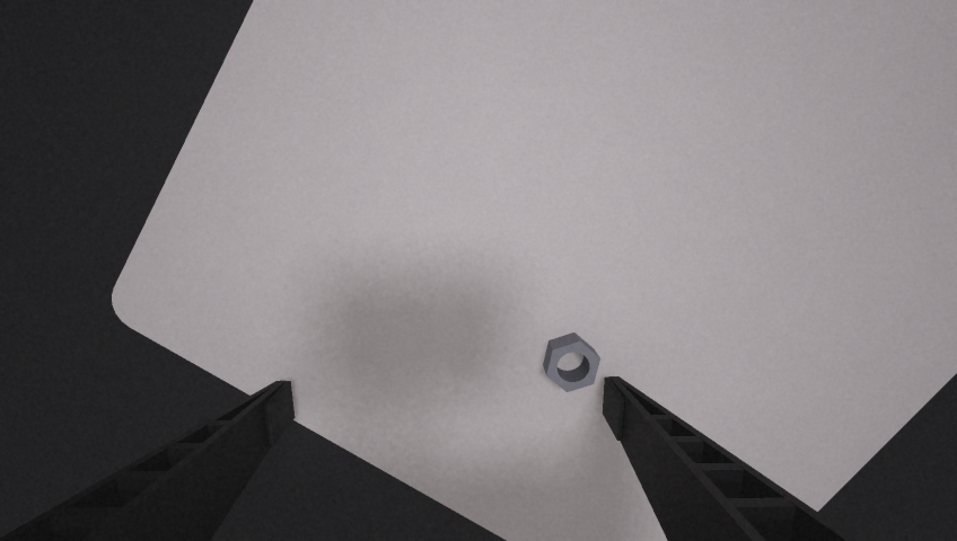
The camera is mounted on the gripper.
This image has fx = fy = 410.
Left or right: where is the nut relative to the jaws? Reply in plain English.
right
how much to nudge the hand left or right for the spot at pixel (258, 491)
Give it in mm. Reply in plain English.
Approximately 74 millimeters to the left.
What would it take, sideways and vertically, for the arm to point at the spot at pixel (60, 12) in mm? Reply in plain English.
Correction is 114 millimeters to the left and 123 millimeters up.
